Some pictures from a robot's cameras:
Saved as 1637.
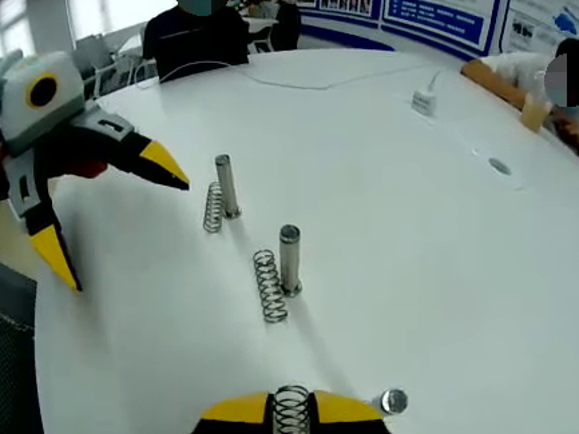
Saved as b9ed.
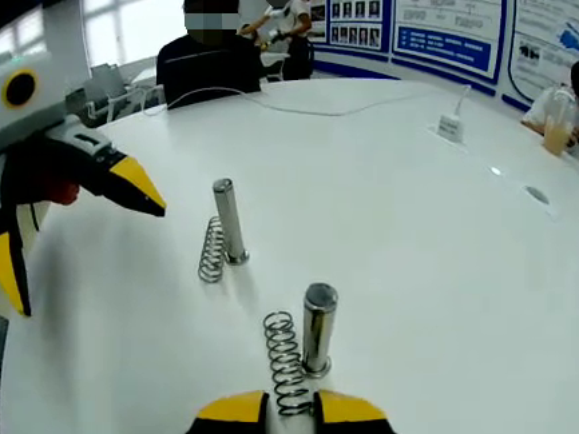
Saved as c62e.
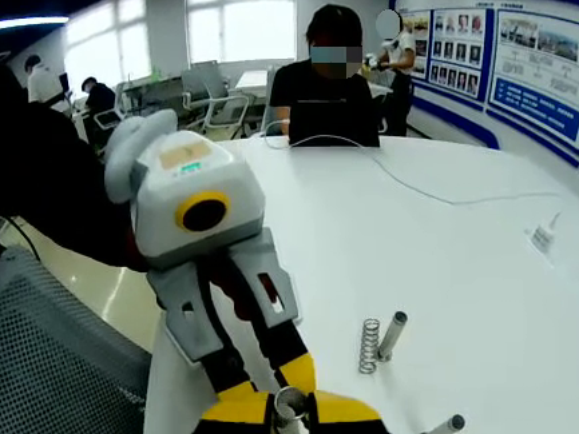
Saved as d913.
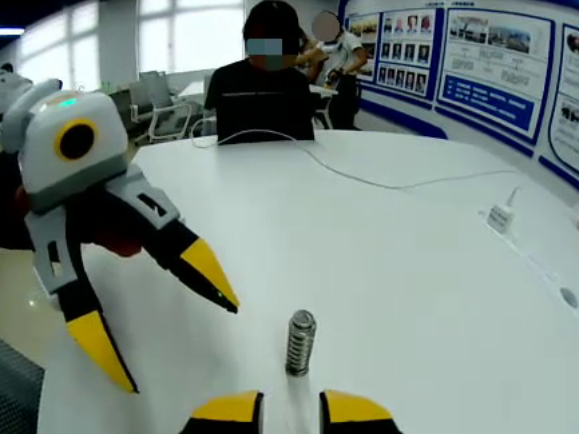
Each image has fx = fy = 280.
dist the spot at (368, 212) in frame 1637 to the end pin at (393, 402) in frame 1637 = 7.1 in
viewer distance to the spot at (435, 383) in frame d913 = 6.3 in
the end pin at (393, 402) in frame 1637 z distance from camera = 3.5 in
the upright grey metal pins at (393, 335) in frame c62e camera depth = 7.7 in
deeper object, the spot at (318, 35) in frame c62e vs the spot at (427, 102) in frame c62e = the spot at (427, 102) in frame c62e
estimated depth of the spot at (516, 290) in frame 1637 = 7.4 in
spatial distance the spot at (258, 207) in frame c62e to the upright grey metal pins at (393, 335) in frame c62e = 5.7 in
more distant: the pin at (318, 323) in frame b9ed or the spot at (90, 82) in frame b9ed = the spot at (90, 82) in frame b9ed
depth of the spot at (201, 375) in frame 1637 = 5.7 in
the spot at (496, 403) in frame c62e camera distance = 6.3 in
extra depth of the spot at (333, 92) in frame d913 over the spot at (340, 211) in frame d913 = 68.8 in
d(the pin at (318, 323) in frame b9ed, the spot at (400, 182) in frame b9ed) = 8.6 in
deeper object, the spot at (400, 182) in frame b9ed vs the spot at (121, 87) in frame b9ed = the spot at (121, 87) in frame b9ed
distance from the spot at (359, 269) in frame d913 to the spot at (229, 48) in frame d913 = 182.8 in
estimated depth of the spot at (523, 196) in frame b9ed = 10.4 in
